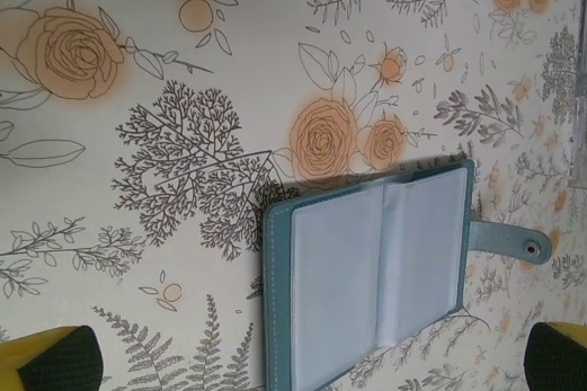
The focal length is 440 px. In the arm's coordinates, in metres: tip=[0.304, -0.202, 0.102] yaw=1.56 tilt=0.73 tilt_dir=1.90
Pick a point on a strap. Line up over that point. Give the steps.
Strap: at (508, 242)
Spot straight below the gripper: (156, 239)
Error right in the picture ~ 0.214 m
Error up in the picture ~ -0.049 m
Picture right, in the arm's axes = (cos(yaw), sin(yaw)) = (cos(1.56), sin(1.56)) = (0.011, 1.000)
Picture up, in the arm's axes = (-sin(yaw), cos(yaw)) = (-1.000, 0.011)
Move = error right * picture right + error up * picture up = 0.214 * (0.011, 1.000) + (-0.049) * (-1.000, 0.011) = (0.051, 0.213) m
Target = tip + move = (0.304, -0.202) + (0.051, 0.213) = (0.355, 0.011) m
Length of the move = sqrt(0.051**2 + 0.213**2) = 0.219 m
Lined up before moving (within 0.02 m)? 0.219 >= 0.02, so no
